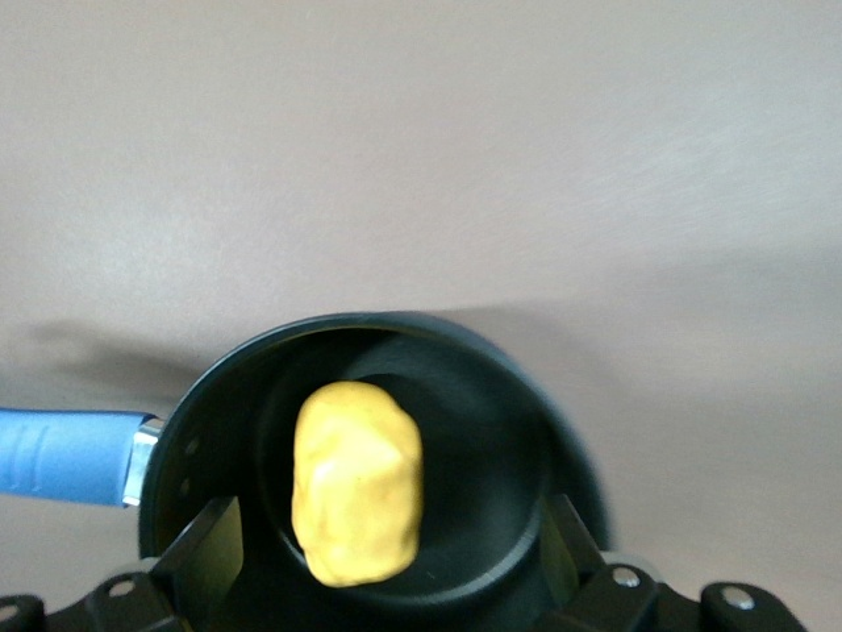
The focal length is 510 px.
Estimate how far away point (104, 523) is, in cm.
27.7
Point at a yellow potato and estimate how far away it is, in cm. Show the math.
Position in the image: (358, 503)
Edge pixels: (357, 382), (357, 583)
Size in pixels = 583 - 382 = 201 px
True size: about 7.8 cm
Distance = focal length * true size / size in pixels = 510 * 7.8 / 201 = 19.8 cm
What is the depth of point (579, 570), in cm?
11.3
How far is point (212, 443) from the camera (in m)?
0.215
